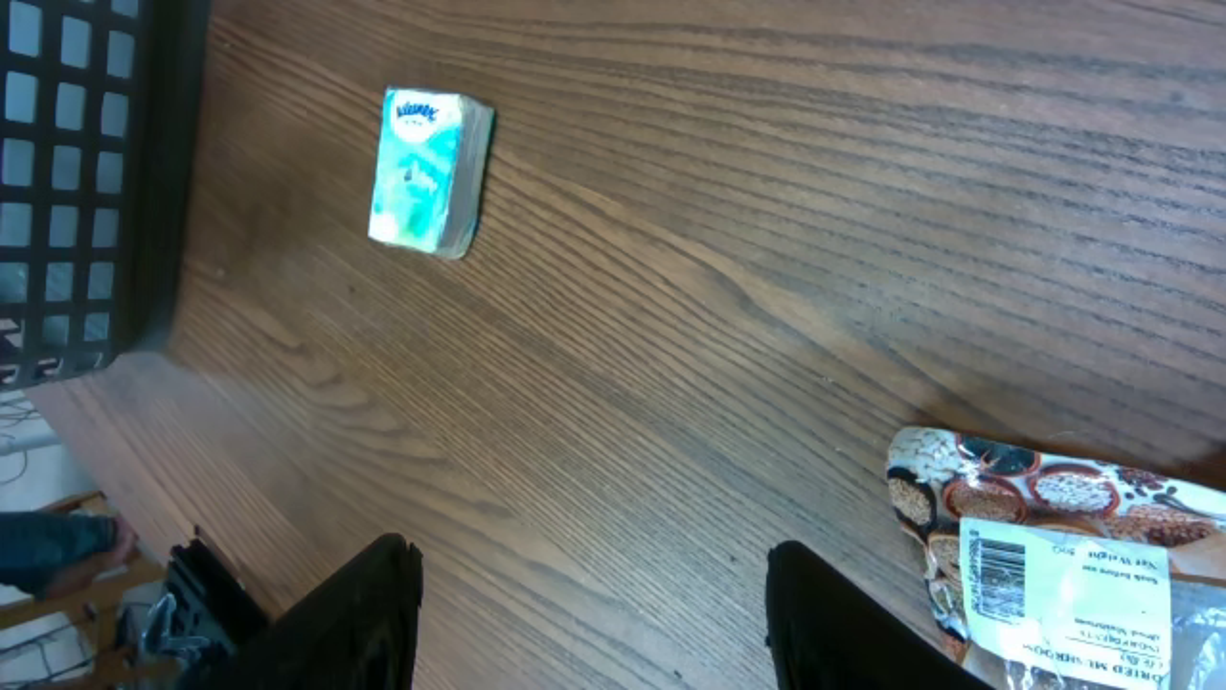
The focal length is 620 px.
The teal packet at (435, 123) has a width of 5.4 cm.
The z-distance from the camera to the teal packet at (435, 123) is 28.8 cm.
